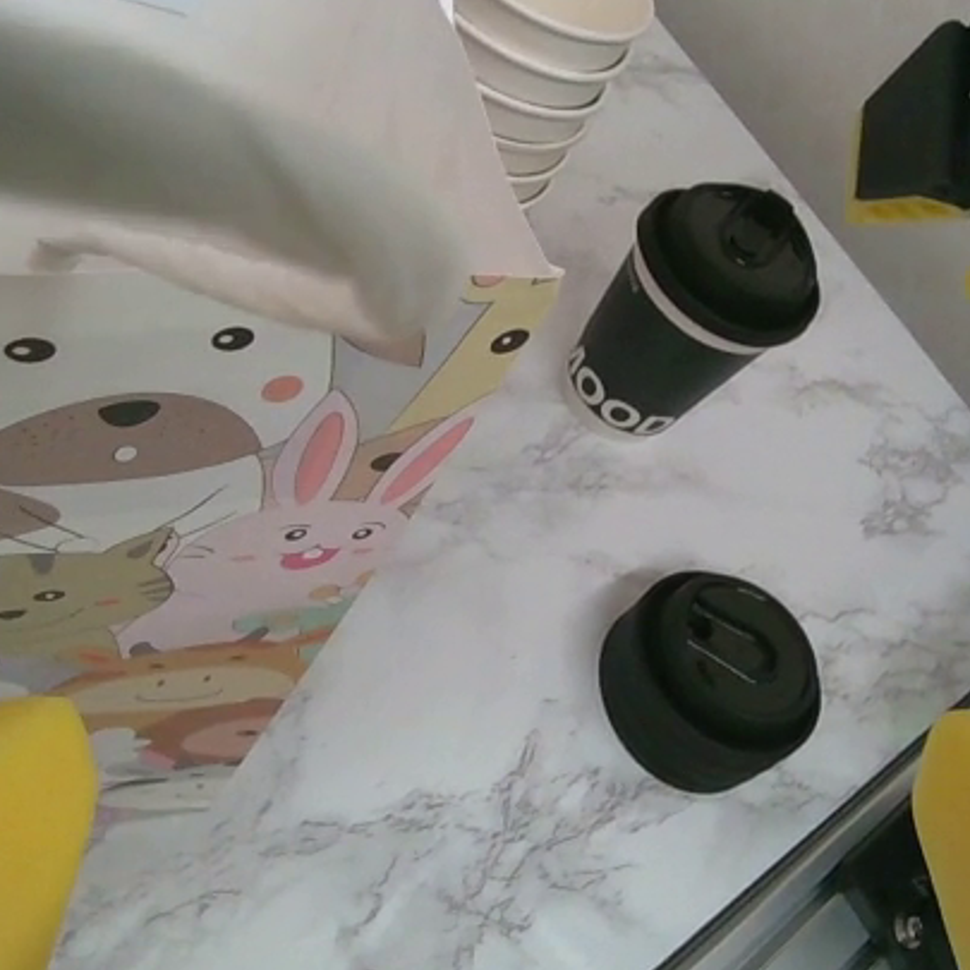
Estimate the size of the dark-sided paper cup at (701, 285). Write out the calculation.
Real span ≈ 13.1 cm
Edge pixels: (569, 378), (796, 219)
Apparent span = sqrt((796 - 569)^2 + (378 - 219)^2) = 277 px
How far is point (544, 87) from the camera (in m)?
0.326
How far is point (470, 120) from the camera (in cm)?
14.3
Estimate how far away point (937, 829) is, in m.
0.091
